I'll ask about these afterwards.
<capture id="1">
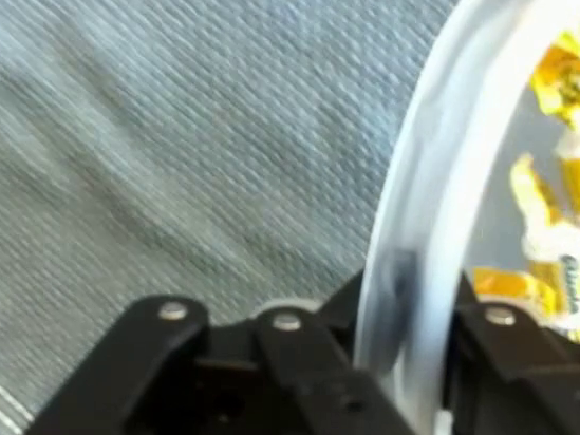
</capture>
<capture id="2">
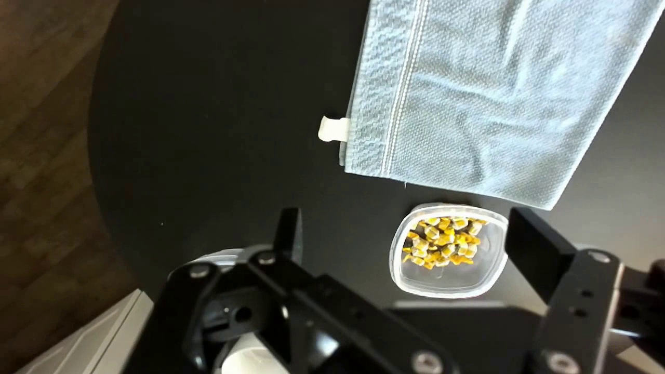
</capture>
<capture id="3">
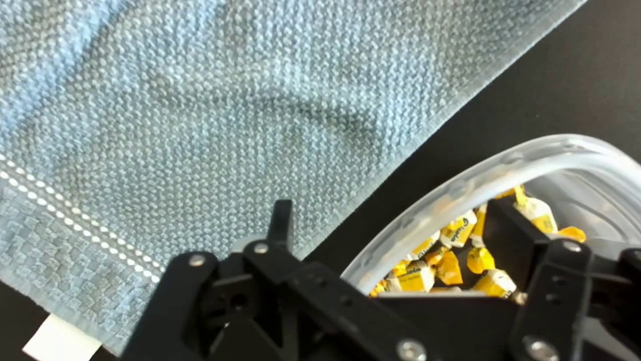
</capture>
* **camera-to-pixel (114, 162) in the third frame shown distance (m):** 0.195
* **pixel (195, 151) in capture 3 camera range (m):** 0.195
